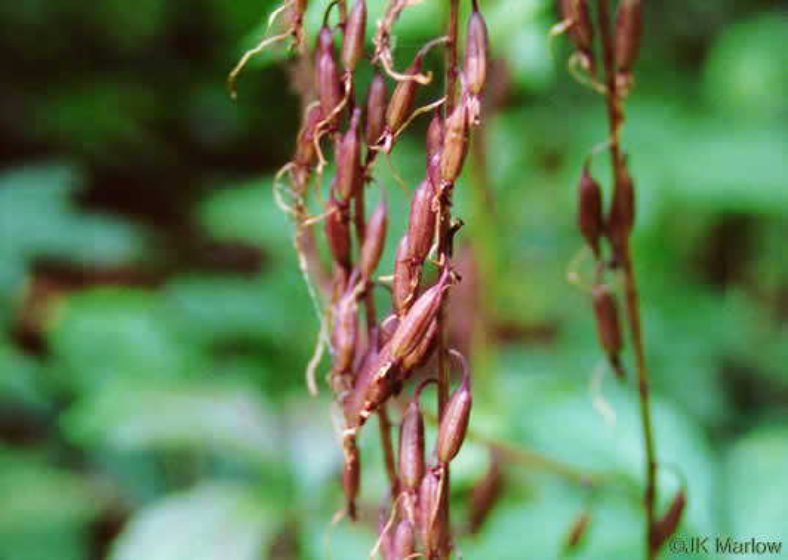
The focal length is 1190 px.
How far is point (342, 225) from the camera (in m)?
0.179
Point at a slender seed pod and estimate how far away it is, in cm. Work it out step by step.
Pixel: (455, 418)
Opposite edges: (445, 461), (464, 359)
Size in the image = √((464 − 445)² + (461 − 359)²) = 104 px
Physical size ≈ 1.4 cm
Depth = focal length × physical size / size in the image = 1190 × 1.4 / 104 = 16.0 cm
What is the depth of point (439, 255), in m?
0.164
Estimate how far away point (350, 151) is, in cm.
16.9
